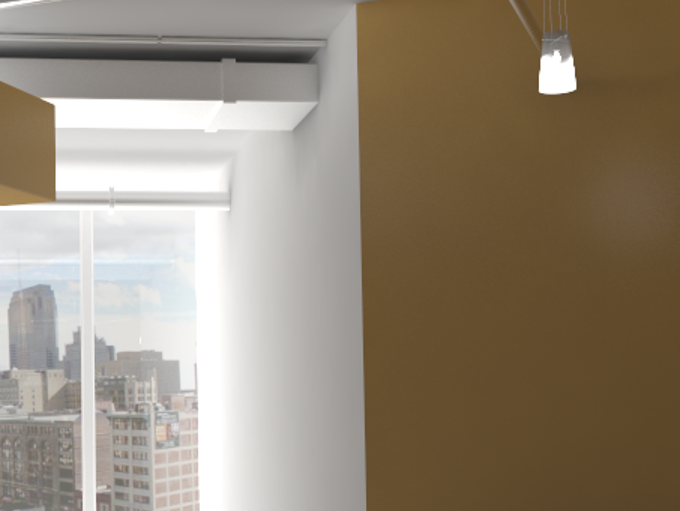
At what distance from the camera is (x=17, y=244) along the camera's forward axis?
16.4 metres

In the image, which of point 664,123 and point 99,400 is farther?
point 99,400

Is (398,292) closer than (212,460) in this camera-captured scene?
Yes

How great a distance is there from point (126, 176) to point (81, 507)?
4221 mm

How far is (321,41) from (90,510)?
27.1 ft

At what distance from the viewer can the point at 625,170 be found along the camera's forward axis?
8.61 metres

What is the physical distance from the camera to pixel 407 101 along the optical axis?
9.05m

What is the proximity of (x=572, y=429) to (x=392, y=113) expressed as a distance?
2377 mm

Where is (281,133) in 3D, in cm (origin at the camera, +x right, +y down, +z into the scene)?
(-52, -106, 1170)

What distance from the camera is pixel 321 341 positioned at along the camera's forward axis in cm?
1012

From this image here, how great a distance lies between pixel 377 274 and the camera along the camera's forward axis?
29.5ft

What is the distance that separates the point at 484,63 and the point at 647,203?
1386mm

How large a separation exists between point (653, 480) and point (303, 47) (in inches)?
162

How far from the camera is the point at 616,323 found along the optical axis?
8.52 meters

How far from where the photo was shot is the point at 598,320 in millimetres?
8546

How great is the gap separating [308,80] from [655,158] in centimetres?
288

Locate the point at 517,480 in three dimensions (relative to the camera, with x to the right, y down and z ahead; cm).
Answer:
(112, 143, 858)

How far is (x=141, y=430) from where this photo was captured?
1648 cm

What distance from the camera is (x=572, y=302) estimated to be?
339 inches

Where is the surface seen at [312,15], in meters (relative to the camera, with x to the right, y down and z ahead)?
(-0.20, -1.66, 9.45)

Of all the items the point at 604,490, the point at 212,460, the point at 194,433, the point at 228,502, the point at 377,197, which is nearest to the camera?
the point at 604,490

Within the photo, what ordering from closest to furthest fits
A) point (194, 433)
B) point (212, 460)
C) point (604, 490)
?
point (604, 490) < point (212, 460) < point (194, 433)

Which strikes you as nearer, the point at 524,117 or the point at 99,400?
the point at 524,117
